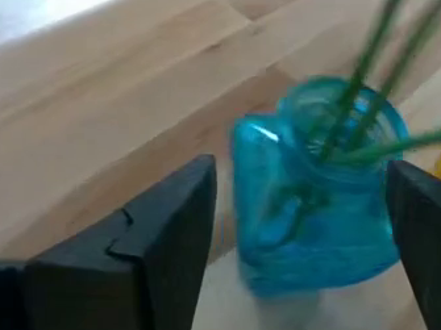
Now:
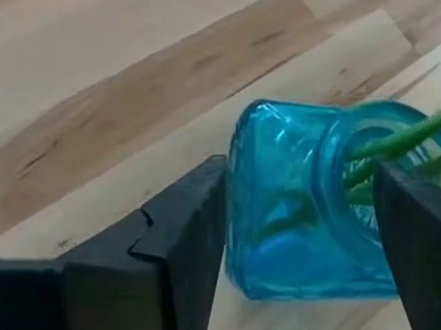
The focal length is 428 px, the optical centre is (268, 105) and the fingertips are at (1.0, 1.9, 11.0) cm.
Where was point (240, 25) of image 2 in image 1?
[232, 100]
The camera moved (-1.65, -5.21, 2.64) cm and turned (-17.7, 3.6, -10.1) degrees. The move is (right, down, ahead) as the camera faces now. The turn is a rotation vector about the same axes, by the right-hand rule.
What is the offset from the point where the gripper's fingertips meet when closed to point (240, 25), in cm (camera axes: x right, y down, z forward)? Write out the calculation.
Match in image 1: (232, 100)
Lens distortion: small
Without the rotation = (232, 100) rotated by (17.7, -3.6, 10.1) degrees = (216, -46)
Shift in y = -46 − 25 = -71 px
Pixels from centre = -46 − 105 = -151 px
Depth = (focal length × move down − pixels from centre × move ahead) / shift = (428 × (-5.21) − (-151) × 2.64) / (-71) = (-2229.88 − (-398.64)) / (-71) = -1831.24 / (-71) = 25.8 cm
Right of the camera = (x − centre x) × depth / focal length = (240 − 268) × 25.8 / 428 = -1.7 cm
Down from the camera = (y − centre y) × depth / focal length = (25 − 105) × 25.8 / 428 = -4.8 cm
Offset = (right, down, depth) − fingertips = (-1.7, -4.8, 25.8) − (1.0, 1.9, 11.0) = (-2.7, -6.7, 14.8) cm
Is that point where the fingertips would close? no
